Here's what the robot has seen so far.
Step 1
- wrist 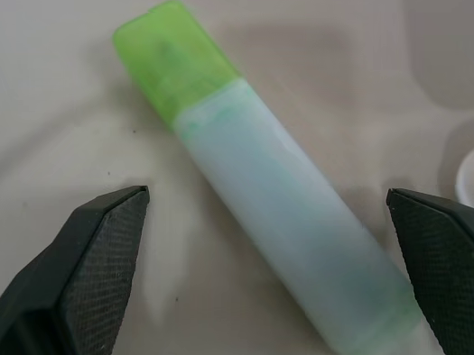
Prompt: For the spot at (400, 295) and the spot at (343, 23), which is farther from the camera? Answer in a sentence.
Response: I think the spot at (343, 23).

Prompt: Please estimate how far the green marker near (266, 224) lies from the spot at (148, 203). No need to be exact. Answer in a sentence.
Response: They're about 4 centimetres apart.

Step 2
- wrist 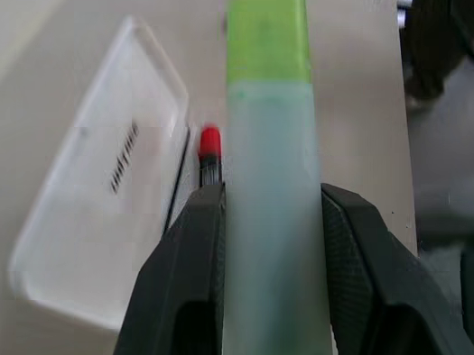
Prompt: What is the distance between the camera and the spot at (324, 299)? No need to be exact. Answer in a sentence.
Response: Its depth is about 8 centimetres.

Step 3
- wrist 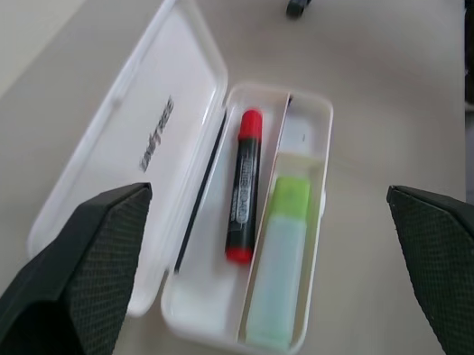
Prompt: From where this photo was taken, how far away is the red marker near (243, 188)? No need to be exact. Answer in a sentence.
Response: I'd say 24 centimetres.

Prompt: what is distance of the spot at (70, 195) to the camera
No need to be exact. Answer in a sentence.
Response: It's 16 centimetres away.

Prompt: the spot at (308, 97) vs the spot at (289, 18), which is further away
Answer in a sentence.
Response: That would be the spot at (289, 18).

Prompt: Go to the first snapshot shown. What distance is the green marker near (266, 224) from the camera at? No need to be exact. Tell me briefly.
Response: Approximately 9 centimetres.

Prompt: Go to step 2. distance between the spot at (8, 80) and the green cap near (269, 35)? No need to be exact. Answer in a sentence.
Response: I'd say 34 centimetres.

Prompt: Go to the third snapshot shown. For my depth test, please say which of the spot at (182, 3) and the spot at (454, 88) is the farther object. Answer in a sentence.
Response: My answer is the spot at (454, 88).

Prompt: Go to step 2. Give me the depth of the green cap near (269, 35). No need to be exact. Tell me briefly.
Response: About 10 centimetres from the camera.

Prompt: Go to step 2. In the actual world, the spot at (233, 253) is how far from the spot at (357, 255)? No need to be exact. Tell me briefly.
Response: Around 3 centimetres, point to point.

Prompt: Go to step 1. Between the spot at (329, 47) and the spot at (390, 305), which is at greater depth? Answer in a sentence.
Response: The more distant is the spot at (329, 47).

